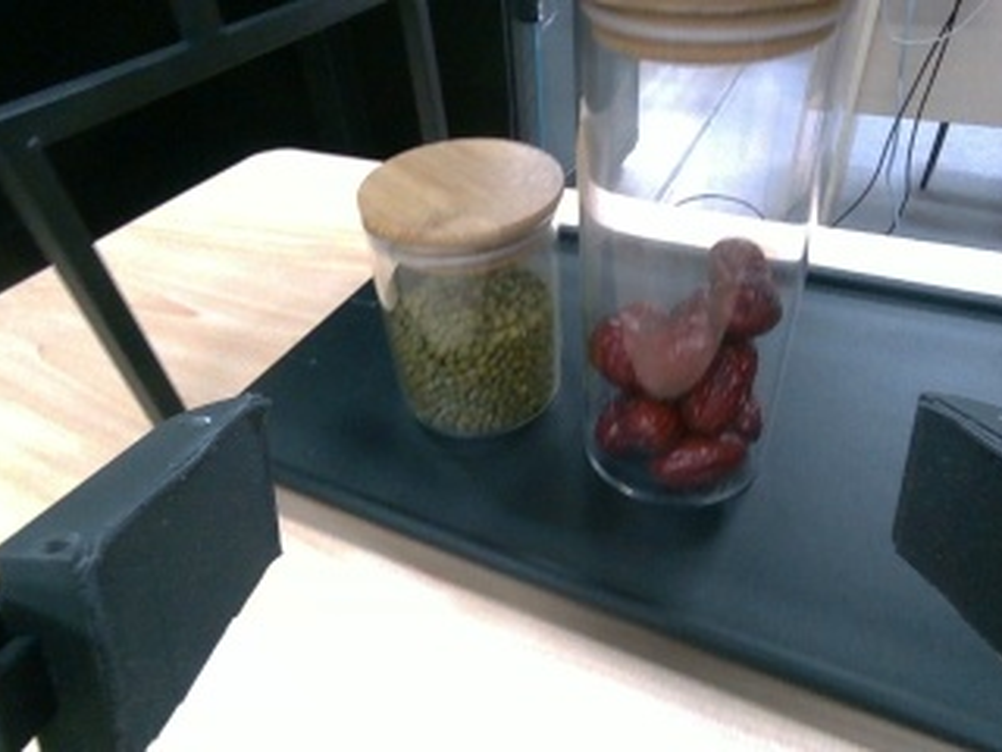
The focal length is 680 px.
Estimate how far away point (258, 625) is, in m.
0.211
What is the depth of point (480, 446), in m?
0.251
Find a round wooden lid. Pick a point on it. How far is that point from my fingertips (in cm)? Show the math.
Where the fingertips would meet: pixel (581, 415), depth ≈ 11.2 cm
Round wooden lid: pixel (464, 192), depth ≈ 21.8 cm
Ahead = object depth - fingertip depth = 21.8 - 11.2 = 10.6 cm
Right of the fingertips ≈ -2.9 cm
Down from the fingertips ≈ -6.5 cm
Distance = √(ahead² + right² + down²) = √(10.6² + (-2.9)² + (-6.5)²) = 12.8 cm
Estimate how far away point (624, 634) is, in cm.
20.1
